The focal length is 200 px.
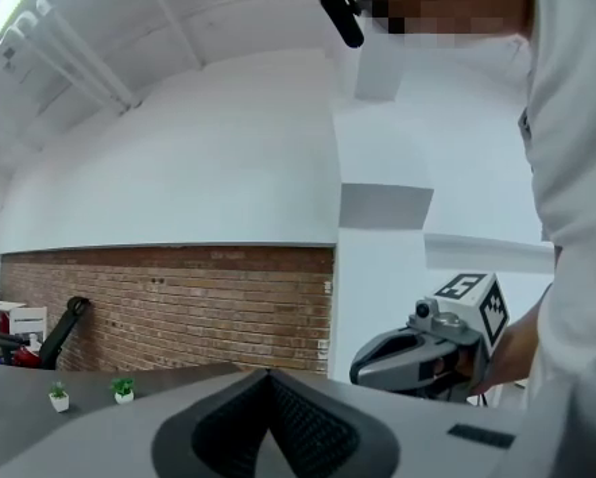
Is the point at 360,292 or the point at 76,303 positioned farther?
the point at 76,303

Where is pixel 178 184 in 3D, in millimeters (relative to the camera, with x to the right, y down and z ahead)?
(-732, -365, 1136)

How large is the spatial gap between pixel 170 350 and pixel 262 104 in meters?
1.732

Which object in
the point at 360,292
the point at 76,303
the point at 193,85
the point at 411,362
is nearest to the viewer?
the point at 411,362

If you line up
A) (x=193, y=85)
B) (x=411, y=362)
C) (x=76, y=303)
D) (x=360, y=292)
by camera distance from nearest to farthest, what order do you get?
(x=411, y=362), (x=360, y=292), (x=76, y=303), (x=193, y=85)

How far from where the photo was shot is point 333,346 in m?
0.906

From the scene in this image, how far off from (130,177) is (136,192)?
0.184 metres

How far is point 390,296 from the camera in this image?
875mm

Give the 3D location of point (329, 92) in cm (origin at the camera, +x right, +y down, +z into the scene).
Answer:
(18.7, -77.5, 99.5)

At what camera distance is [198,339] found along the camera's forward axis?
3.344 feet

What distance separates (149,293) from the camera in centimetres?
110.2

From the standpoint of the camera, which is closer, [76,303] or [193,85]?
[76,303]

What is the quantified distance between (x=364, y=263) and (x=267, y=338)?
641 millimetres

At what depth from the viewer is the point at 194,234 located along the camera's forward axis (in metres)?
1.047

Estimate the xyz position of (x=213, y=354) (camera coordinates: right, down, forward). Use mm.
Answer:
(-479, 671, 995)

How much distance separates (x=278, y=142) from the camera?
1166mm

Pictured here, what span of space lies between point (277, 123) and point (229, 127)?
309 mm

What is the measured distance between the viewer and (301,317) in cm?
104.5

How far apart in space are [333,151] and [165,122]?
4.255 ft

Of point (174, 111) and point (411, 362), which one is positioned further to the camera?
point (174, 111)

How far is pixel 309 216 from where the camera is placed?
104.2cm

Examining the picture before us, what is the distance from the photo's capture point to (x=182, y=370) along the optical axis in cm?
75.1

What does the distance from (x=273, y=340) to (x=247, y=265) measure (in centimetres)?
45.2
